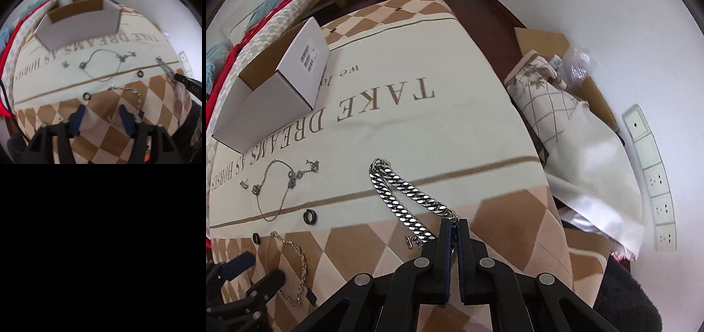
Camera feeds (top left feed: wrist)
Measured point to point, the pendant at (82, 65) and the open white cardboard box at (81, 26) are 8.2 centimetres apart.
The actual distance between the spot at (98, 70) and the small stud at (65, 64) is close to 7.1 centimetres.
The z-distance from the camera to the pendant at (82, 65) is 14.0 centimetres.
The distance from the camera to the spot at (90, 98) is 12.8 centimetres.
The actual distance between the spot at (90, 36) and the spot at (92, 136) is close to 20.6 centimetres.
